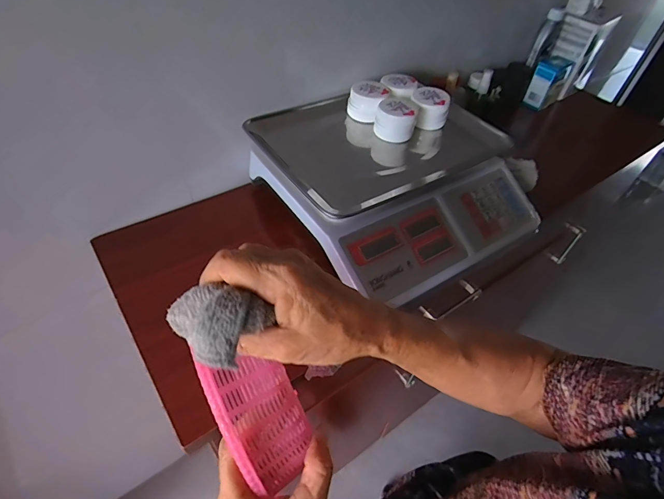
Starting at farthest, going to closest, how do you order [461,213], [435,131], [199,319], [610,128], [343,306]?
1. [610,128]
2. [435,131]
3. [461,213]
4. [343,306]
5. [199,319]

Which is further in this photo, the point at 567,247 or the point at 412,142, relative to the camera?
the point at 567,247

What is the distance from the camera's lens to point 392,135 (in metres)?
0.551

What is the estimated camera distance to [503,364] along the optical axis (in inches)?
11.81

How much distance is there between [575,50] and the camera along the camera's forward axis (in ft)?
2.633

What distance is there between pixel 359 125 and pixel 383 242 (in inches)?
8.56

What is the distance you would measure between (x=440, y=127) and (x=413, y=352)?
0.420 metres

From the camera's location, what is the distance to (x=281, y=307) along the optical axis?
22.9 centimetres

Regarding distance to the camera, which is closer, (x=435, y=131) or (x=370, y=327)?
(x=370, y=327)

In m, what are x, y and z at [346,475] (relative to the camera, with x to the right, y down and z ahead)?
(0.040, 0.644, 1.091)

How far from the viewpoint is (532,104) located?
85.0 cm

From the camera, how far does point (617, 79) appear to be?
1.864 metres

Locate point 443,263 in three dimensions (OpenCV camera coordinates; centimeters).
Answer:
(14.0, 1.8, 48.8)

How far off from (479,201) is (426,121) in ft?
0.468

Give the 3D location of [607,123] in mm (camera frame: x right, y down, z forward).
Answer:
(626, -285, 885)

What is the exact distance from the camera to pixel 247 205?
603mm

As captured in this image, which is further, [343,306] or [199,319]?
[343,306]

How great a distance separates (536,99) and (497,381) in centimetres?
75.5

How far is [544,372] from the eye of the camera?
11.99 inches

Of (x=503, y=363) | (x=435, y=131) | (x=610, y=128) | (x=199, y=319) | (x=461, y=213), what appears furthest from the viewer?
(x=610, y=128)

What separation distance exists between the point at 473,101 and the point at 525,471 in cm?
68.1

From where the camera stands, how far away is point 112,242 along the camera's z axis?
1.715 feet

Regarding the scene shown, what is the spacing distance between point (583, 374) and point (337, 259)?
0.258 metres
